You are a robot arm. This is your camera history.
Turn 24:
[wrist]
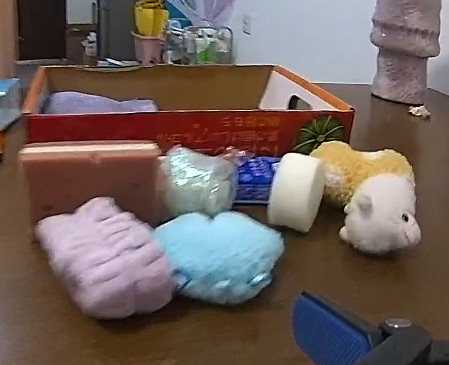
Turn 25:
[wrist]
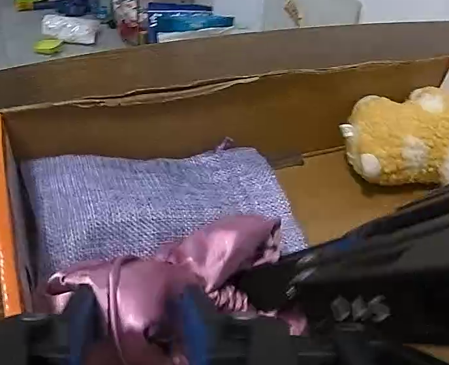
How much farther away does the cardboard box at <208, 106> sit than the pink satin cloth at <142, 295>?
12.7 centimetres.
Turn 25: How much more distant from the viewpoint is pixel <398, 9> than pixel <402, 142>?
71.4 centimetres.
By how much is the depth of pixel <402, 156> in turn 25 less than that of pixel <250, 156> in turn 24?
15.8 centimetres.
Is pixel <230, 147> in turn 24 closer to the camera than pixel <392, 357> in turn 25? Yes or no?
No.
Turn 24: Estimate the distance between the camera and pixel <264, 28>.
193.1 centimetres.
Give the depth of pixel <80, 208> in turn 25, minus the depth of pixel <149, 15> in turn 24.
-251.6 centimetres.
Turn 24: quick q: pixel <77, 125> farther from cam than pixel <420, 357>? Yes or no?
Yes.
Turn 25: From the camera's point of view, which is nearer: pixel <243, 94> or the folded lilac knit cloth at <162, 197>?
The folded lilac knit cloth at <162, 197>.
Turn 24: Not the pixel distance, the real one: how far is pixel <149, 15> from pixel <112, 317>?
270.9 centimetres.
